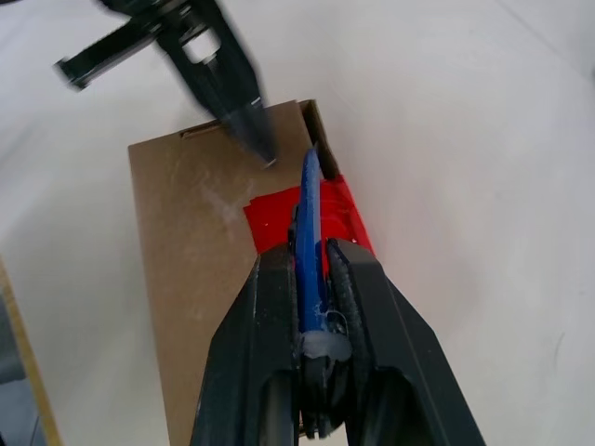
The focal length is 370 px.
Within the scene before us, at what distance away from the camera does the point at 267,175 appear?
165 mm

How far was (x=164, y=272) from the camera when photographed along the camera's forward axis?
155mm

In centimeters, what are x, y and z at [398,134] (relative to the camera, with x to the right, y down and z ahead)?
(6.7, -5.7, 23.5)

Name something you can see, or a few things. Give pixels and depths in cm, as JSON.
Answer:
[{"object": "red tape", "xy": [349, 209], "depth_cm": 15.4}]

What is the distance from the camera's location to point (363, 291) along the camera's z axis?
0.069 metres

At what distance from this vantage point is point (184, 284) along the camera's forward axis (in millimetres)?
152

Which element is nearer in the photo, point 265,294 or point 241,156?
point 265,294

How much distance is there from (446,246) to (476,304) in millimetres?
34

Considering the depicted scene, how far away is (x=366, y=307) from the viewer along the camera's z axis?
66 millimetres

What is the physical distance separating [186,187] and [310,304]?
4.49 inches

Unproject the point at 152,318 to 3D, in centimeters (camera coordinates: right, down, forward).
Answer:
(-5.8, 3.9, 15.1)

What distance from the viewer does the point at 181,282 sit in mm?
153

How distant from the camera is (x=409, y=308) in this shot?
6.7 centimetres

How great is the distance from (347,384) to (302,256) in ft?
0.093

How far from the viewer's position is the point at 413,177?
0.735ft

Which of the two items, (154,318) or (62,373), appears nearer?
(154,318)

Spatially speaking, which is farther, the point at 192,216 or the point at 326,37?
the point at 326,37
